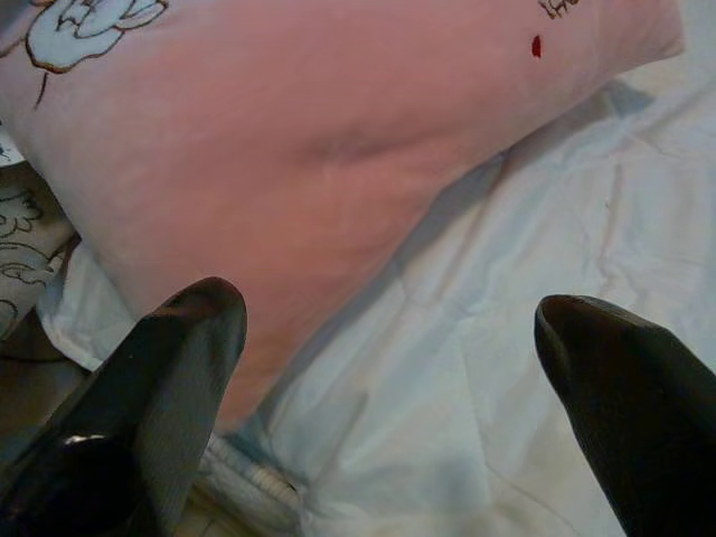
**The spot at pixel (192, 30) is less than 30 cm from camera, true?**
Yep

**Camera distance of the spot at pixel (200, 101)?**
Depth: 18.8 cm.

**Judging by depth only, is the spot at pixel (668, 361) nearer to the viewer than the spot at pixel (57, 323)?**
Yep

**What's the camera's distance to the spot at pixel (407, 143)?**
20.7 cm or so.

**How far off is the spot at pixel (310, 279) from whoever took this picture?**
Somewhere near 19.9 cm.

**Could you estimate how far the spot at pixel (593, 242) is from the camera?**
26.0 cm from the camera.

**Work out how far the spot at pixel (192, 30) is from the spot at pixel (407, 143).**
Estimated: 10.5 cm.

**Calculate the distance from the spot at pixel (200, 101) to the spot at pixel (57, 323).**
Just about 18.7 cm.

